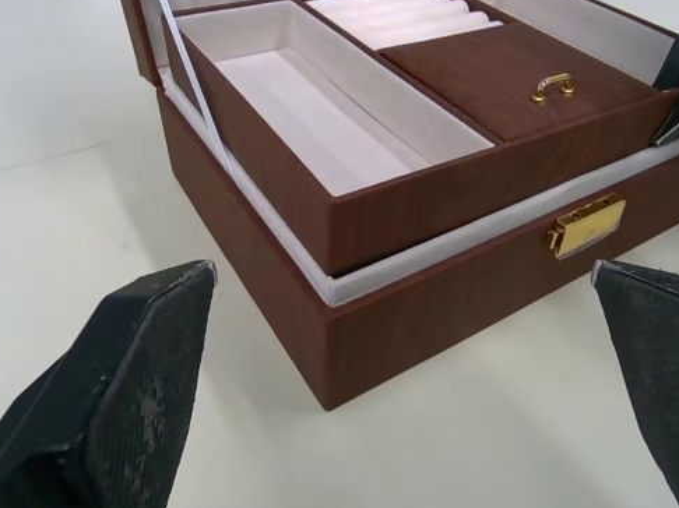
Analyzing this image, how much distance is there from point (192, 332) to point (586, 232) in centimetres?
16.7

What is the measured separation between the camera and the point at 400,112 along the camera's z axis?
216 millimetres

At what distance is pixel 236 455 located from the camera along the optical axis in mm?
188

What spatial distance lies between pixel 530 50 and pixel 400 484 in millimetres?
191

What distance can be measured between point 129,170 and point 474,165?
215 millimetres

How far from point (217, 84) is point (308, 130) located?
4.4 centimetres

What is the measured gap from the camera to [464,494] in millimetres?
178

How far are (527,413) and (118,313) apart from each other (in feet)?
0.545

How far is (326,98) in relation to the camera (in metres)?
0.251

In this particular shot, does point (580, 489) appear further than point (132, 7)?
No

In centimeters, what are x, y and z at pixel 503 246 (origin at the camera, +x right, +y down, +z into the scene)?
(5.7, -0.3, 19.1)

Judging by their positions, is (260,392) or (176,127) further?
(176,127)

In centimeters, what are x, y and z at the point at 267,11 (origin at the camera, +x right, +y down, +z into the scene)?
(-3.6, -12.0, 26.8)

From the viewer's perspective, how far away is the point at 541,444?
0.623 ft

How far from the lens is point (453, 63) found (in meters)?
0.233

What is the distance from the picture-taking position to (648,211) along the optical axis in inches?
9.52

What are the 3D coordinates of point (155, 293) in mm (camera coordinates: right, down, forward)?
(-26, 6, 78)

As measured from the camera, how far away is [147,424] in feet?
0.239

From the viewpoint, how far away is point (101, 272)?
25.1 centimetres

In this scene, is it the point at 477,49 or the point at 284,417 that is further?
the point at 477,49

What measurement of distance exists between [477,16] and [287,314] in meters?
0.188

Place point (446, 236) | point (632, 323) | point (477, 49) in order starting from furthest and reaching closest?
point (477, 49) > point (446, 236) > point (632, 323)

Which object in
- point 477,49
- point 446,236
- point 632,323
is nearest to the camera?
point 632,323
